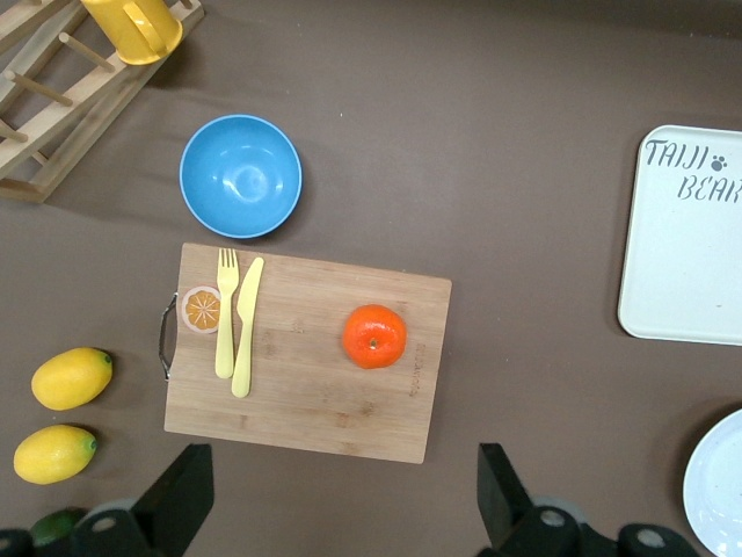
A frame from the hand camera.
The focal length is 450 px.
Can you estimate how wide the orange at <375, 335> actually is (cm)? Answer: 7.2cm
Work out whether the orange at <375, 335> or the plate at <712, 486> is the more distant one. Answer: the plate
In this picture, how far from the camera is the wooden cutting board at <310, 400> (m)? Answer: 0.562m
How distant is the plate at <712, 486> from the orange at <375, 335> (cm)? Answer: 50.2cm
